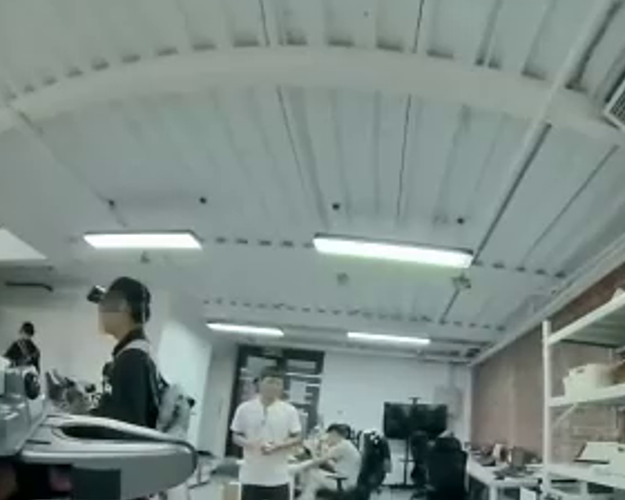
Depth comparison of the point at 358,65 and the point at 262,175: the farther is the point at 262,175.
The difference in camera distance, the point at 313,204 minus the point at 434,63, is 1.42 meters.
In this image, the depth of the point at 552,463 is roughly 1.38 meters.
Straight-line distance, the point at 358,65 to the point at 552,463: 2.45 meters.
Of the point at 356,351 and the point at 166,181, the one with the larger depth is the point at 356,351.
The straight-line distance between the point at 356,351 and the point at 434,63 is 5.33 meters.
